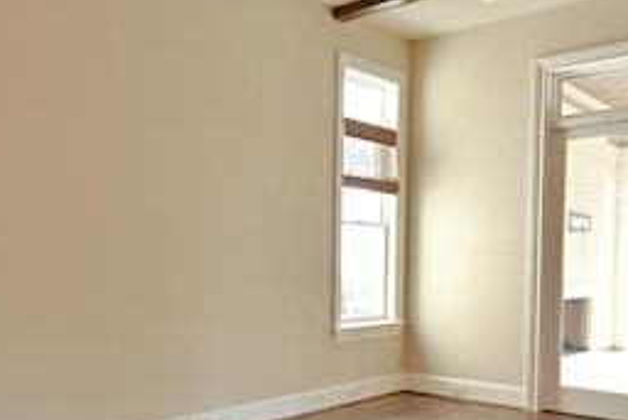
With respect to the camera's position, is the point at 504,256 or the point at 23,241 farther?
the point at 504,256

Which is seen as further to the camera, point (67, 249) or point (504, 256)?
point (504, 256)

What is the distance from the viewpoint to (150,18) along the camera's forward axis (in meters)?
4.70

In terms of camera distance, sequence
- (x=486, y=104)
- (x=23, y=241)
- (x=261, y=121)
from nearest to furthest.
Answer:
1. (x=23, y=241)
2. (x=261, y=121)
3. (x=486, y=104)

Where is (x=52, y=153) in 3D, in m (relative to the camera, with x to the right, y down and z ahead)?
(-1.53, -0.31, 4.06)

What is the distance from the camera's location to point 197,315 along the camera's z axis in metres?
4.87

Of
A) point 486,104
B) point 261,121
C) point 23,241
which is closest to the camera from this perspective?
point 23,241

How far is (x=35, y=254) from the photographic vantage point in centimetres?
394

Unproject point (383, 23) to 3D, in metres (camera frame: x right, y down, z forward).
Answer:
(0.61, -1.63, 6.53)

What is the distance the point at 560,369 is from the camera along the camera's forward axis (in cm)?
592

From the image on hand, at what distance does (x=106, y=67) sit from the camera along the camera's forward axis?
4.40 meters

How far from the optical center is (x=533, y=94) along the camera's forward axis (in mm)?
6203

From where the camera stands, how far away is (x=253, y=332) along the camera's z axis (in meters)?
5.29

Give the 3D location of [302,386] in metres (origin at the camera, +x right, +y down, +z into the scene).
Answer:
(-0.10, 1.49, 5.69)

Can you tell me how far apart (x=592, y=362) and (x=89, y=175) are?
423 cm

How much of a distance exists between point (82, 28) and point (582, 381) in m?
4.66

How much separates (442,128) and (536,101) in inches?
35.5

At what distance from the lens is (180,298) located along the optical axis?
4.76 m

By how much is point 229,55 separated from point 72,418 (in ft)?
9.17

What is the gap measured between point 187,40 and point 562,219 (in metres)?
3.42

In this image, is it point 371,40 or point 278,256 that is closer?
point 278,256

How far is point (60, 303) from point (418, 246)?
3.76m

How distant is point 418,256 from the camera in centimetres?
682
